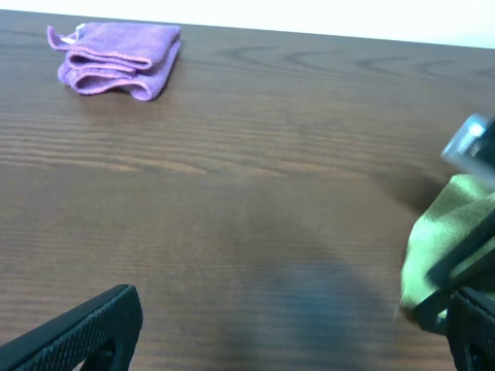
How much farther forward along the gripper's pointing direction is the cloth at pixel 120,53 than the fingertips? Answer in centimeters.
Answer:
32.4
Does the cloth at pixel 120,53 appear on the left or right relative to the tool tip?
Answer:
left
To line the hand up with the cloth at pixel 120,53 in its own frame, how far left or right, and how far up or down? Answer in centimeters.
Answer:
19.0 to the left, then 4.3 up
